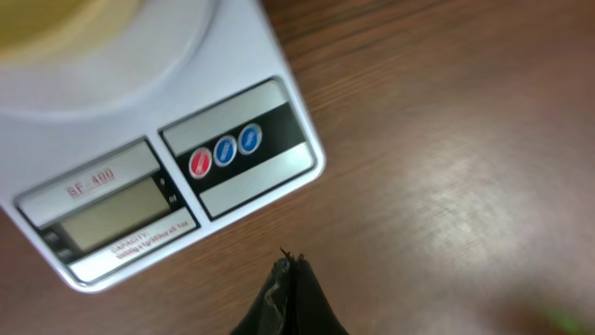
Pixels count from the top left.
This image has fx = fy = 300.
Hooking the scale seen at <145, 159> and towing it rightward across the picture would take it which way, away from the centre or toward the centre? Answer: toward the centre
If the LCD display were nudged toward the picture's centre line, which way would it travel, right or left? Answer: right
Would the test x < width / 2 evaluate to true for the LCD display? Answer: yes
